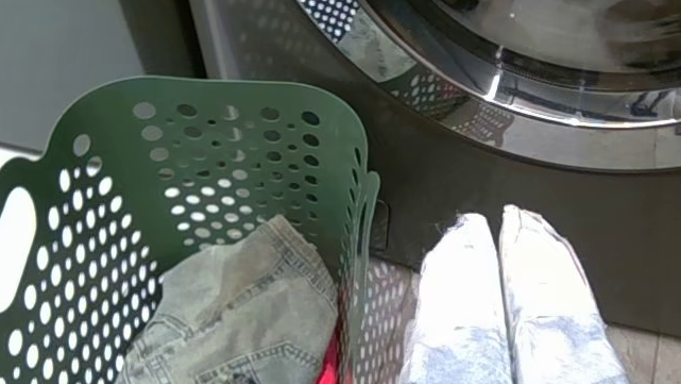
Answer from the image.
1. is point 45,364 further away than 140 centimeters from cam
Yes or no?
no
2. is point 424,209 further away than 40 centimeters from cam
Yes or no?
yes
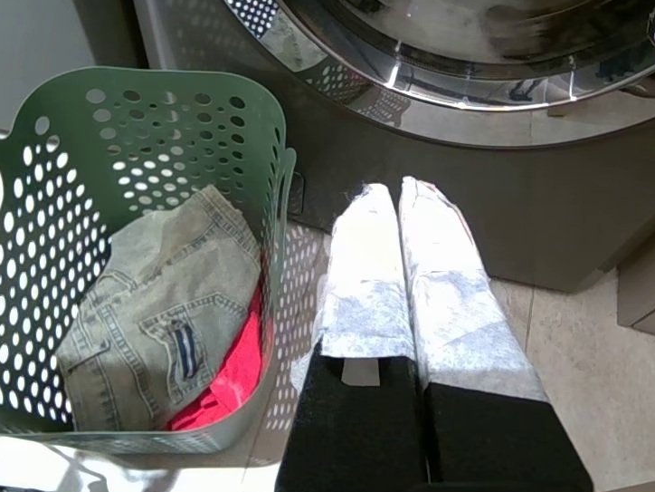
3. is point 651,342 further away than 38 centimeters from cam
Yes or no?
yes
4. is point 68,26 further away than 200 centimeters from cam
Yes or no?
no
